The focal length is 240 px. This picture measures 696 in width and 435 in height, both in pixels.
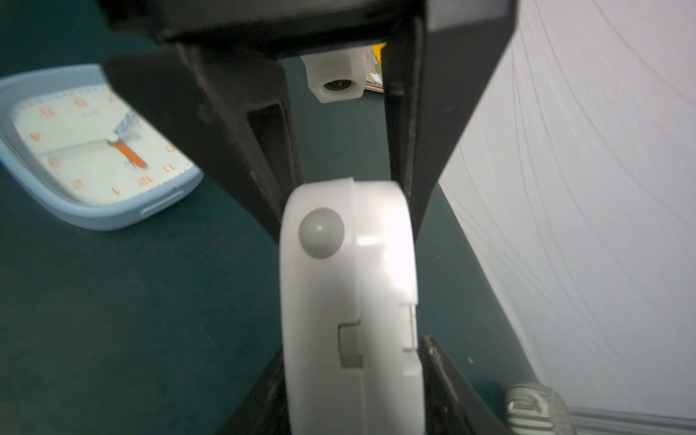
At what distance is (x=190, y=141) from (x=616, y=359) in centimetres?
77.7

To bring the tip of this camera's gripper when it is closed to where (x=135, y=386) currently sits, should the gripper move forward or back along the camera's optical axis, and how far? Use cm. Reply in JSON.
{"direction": "forward", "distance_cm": 6.1}

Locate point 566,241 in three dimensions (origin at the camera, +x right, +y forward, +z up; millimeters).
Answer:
(430, 490, -53)

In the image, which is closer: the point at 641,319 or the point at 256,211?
the point at 256,211

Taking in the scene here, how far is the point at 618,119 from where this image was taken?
1.149ft

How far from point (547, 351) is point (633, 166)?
0.41m

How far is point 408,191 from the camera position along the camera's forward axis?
0.08 meters

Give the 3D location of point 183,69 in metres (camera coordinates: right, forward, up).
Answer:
(-0.035, 0.050, 0.028)

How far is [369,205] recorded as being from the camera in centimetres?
7.3

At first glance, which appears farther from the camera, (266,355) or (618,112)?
(618,112)

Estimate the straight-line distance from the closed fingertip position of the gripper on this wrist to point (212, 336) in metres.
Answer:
0.15

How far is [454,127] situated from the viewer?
2.56 inches

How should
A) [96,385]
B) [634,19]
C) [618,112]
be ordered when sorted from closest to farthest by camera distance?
[96,385]
[634,19]
[618,112]

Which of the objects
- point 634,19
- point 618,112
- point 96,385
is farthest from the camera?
point 618,112

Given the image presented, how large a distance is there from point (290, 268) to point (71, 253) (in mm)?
187

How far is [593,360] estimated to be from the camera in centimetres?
51.4

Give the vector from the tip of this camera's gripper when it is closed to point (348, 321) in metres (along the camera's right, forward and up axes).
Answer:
(-0.002, -0.028, 0.023)

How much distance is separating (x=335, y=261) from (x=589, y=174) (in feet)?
1.75

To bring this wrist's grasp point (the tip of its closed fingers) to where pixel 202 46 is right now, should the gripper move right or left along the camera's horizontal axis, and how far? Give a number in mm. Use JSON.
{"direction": "left", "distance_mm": 33}

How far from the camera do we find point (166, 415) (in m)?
0.16

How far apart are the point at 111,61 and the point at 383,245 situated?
7.3 centimetres

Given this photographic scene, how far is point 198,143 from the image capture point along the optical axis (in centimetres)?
6.2

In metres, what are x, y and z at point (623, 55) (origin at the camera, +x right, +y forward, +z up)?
(0.359, 0.322, 0.196)

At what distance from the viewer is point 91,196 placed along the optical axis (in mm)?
156

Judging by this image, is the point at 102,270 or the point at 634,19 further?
the point at 634,19

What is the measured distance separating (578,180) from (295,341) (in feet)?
1.80

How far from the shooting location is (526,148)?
44.7 centimetres
